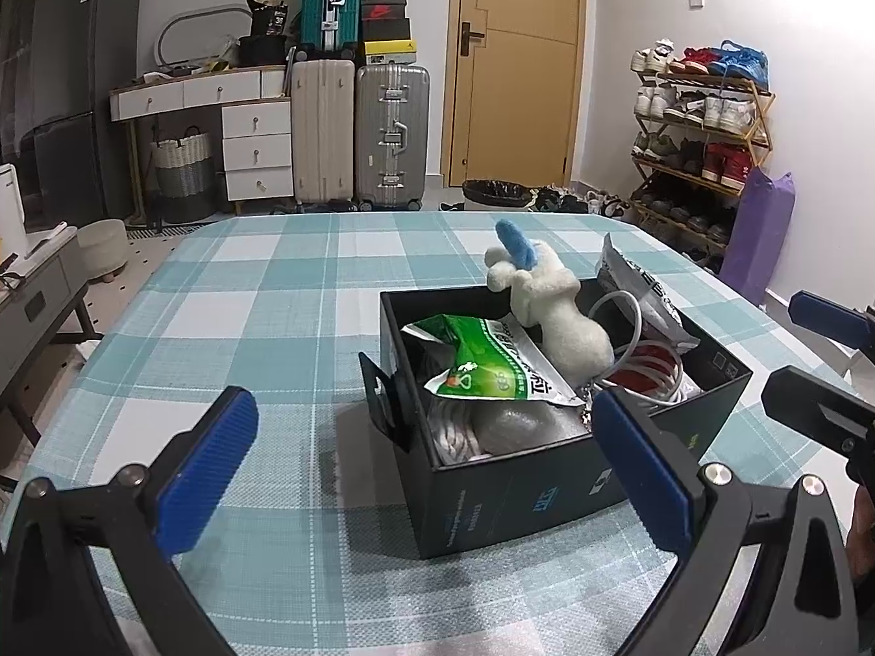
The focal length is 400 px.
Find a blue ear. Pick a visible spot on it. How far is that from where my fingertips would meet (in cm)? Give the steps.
Where the fingertips would meet: pixel (425, 377), depth ≈ 13.1 cm
Blue ear: pixel (518, 246), depth ≈ 20.8 cm
Forward = object depth - fingertip depth = 20.8 - 13.1 = 7.7 cm
Right of the fingertips ≈ 4.9 cm
Down from the fingertips ≈ -4.9 cm
Straight-line distance = sqrt(forward^2 + right^2 + down^2) = sqrt(7.7^2 + 4.9^2 + (-4.9)^2) = 10.4 cm
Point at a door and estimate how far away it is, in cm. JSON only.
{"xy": [519, 36], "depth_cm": 212.3}
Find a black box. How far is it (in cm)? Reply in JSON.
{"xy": [493, 497], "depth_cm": 12.6}
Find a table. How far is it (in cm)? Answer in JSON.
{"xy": [246, 309], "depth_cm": 32.1}
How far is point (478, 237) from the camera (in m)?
0.50
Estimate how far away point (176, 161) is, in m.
1.60
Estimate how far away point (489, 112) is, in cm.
232.8
